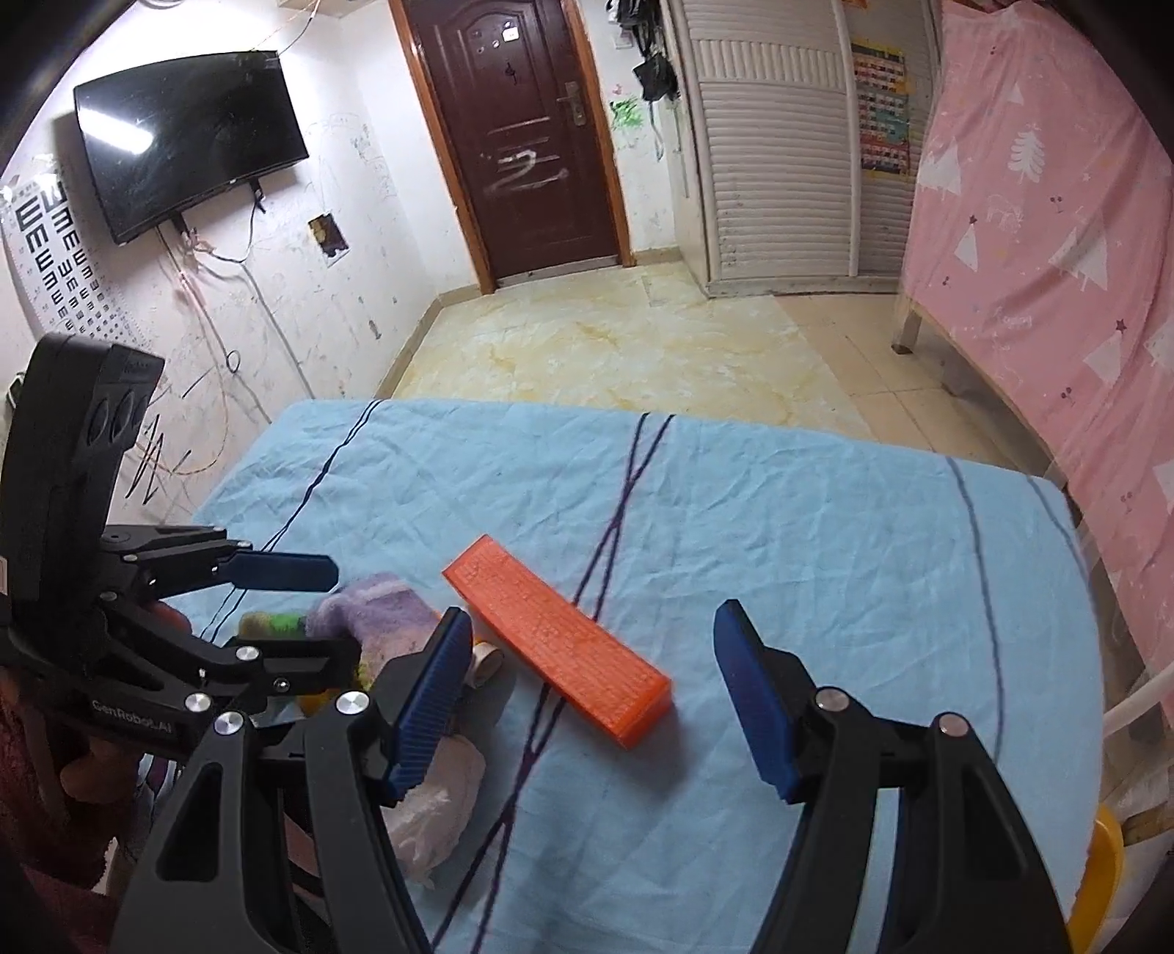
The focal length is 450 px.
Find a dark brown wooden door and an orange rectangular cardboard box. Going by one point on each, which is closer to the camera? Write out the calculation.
Dark brown wooden door: pixel (518, 133), depth ≈ 175.5 cm
Orange rectangular cardboard box: pixel (558, 639), depth ≈ 13.7 cm
Comparison: 13.7 < 175.5
Closer to the camera: orange rectangular cardboard box
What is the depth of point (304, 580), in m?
0.179
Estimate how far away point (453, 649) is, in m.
0.102
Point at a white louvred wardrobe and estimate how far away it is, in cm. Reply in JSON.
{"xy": [771, 147], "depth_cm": 132.1}
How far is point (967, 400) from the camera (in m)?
1.185
